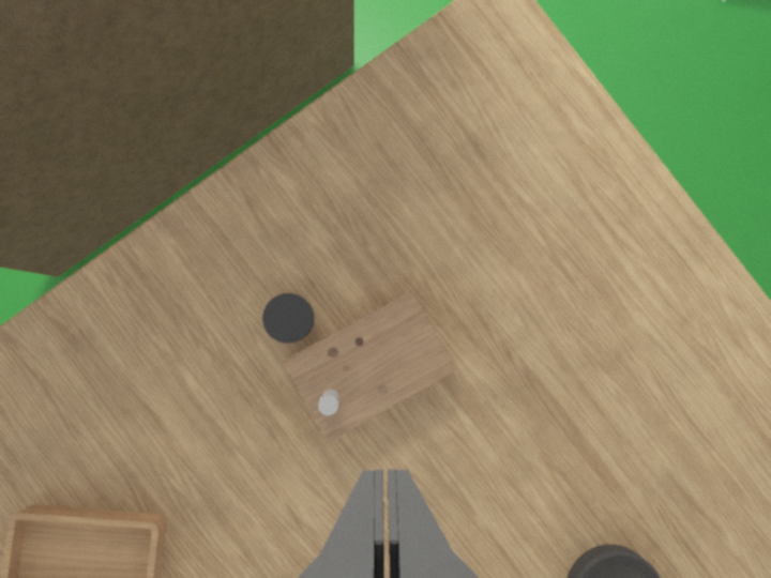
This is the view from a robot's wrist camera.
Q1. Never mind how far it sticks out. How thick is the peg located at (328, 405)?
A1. 0.6 in.

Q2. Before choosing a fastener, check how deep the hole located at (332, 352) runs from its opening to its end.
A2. 0.2 in.

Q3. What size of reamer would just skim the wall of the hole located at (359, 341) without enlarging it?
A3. 0.3 in.

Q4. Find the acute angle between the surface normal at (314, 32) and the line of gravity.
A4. 90 deg.

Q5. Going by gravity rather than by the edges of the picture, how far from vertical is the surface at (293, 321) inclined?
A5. 90 deg.

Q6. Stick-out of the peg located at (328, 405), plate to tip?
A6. 1.8 in.

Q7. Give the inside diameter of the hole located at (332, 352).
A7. 0.4 in.

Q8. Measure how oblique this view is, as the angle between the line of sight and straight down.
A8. 5 deg.

